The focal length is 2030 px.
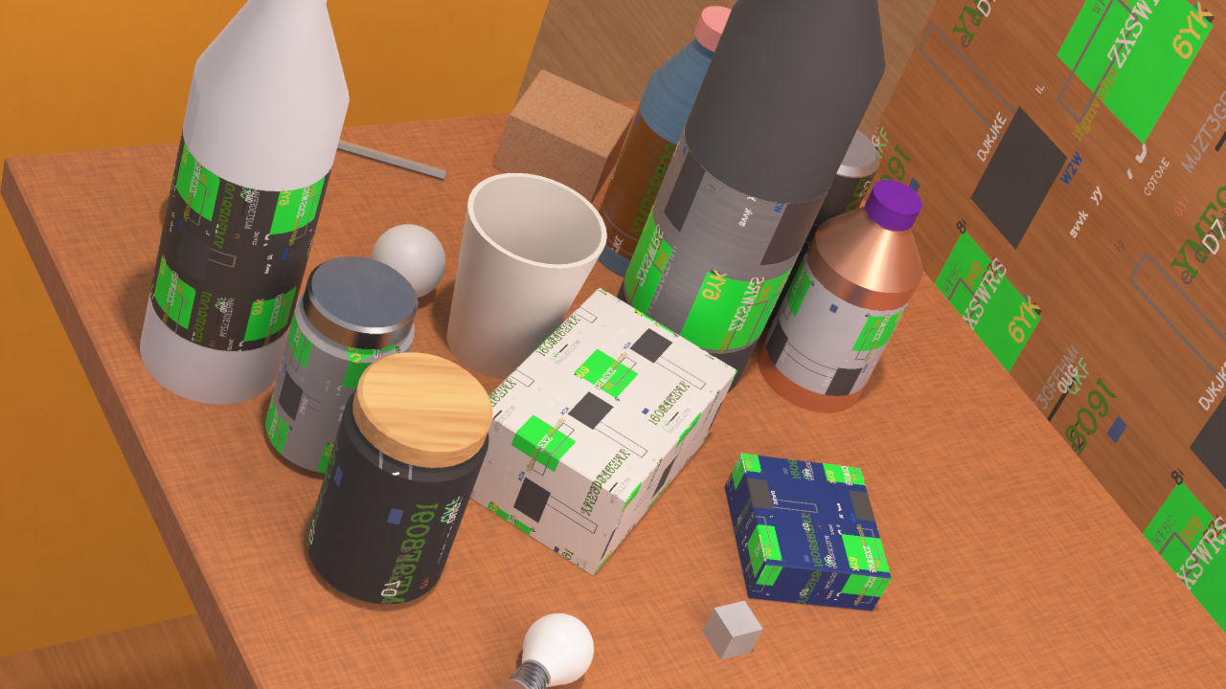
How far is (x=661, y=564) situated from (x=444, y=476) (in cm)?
18.4

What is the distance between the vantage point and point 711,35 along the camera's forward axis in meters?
1.17

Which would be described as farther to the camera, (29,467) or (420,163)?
(29,467)

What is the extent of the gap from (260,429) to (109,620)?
106.4 centimetres

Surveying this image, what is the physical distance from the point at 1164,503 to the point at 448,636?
0.60 metres

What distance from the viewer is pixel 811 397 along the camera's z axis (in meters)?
1.22

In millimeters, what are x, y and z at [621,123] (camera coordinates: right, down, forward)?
(5, -143, 1308)

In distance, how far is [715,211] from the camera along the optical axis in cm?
110.8

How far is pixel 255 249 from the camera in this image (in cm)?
101.2

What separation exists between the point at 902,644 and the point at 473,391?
295mm

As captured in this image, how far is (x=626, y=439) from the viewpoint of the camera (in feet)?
3.50

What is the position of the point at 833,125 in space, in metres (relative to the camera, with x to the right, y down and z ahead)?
(0.117, -0.116, 1.070)

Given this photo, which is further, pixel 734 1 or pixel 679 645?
pixel 734 1

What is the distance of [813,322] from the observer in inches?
46.77

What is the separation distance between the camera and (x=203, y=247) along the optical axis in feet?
3.33

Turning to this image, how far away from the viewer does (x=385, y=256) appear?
1.16 m

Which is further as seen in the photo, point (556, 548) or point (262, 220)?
point (556, 548)
